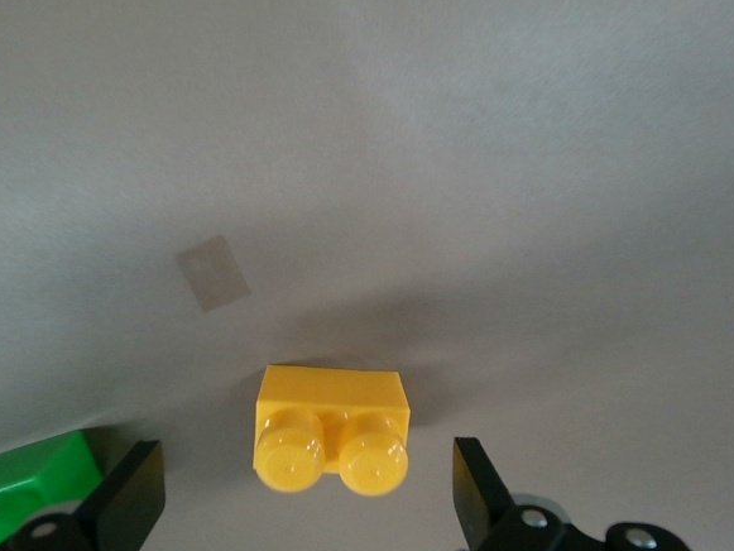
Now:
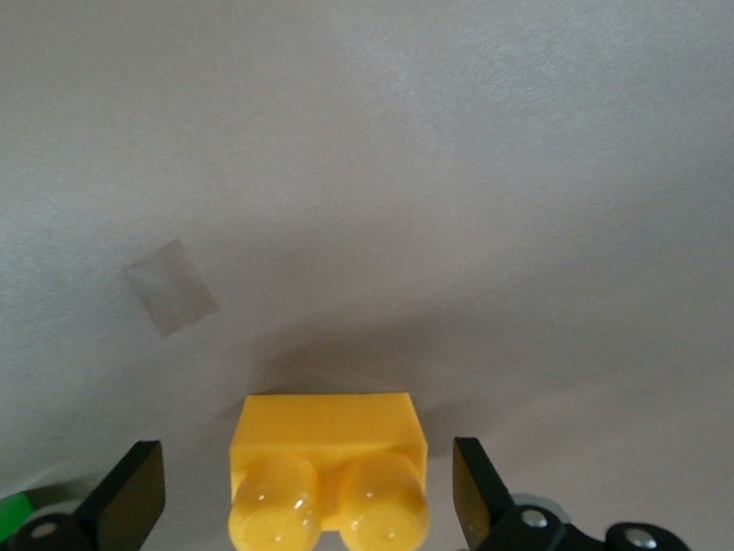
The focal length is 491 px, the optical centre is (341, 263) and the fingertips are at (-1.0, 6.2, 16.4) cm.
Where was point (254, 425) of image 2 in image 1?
[274, 387]
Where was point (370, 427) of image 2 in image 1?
[366, 395]
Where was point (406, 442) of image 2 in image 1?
[394, 408]
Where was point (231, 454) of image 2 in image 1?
[257, 407]
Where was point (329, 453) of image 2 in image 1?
[332, 411]
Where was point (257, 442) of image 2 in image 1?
[276, 400]
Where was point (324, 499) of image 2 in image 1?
[327, 446]
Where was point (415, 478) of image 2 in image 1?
[398, 433]
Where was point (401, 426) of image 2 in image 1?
[390, 396]
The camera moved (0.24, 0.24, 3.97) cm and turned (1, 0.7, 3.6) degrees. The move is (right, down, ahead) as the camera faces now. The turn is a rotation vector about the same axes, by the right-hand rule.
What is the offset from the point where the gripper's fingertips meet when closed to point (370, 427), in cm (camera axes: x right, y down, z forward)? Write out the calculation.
Match in image 1: (366, 395)
Lens distortion: small
Corrected for the turn = (366, 395) rotated by (-1, -0.7, -3.6) degrees = (369, 402)
Disparity in y = 402 − 427 = -25 px
Pixels from centre = 402 − 263 = 139 px
Depth = (focal length × move down − pixels from centre × move ahead) ÷ disparity = (491 × 0.24 − 139 × 3.97) ÷ (-25) = (117.84 − 551.83) ÷ (-25) = -433.99 ÷ (-25) = 17.4 cm
Right of the camera = (x − centre x) × depth ÷ focal length = (370 − 341) × 17.4 ÷ 491 = 1.0 cm
Down from the camera = (y − centre y) × depth ÷ focal length = (427 − 263) × 17.4 ÷ 491 = 5.8 cm
From the fingertips = (right, down, depth) − fingertips = (1.0, 5.8, 17.4) − (-1.0, 6.2, 16.4) = (2.0, -0.4, 1.0) cm
Between the fingers? maybe
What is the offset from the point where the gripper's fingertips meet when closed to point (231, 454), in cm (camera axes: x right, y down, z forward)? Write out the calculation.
Match in image 1: (257, 407)
Lens distortion: small
Corrected for the turn = (257, 407) rotated by (-1, -0.7, -3.6) degrees = (260, 422)
Disparity in y = 422 − 454 = -32 px
Pixels from centre = 422 − 263 = 159 px
Depth = (focal length × move down − pixels from centre × move ahead) ÷ disparity = (491 × 0.24 − 159 × 3.97) ÷ (-32) = (117.84 − 631.23) ÷ (-32) = -513.39 ÷ (-32) = 16.0 cm
Right of the camera = (x − centre x) × depth ÷ focal length = (231 − 341) × 16.0 ÷ 491 = -3.6 cm
Down from the camera = (y − centre y) × depth ÷ focal length = (454 − 263) × 16.0 ÷ 491 = 6.2 cm
From the fingertips = (right, down, depth) − fingertips = (-3.6, 6.2, 16.0) − (-1.0, 6.2, 16.4) = (-2.6, 0.0, -0.4) cm
Between the fingers? maybe
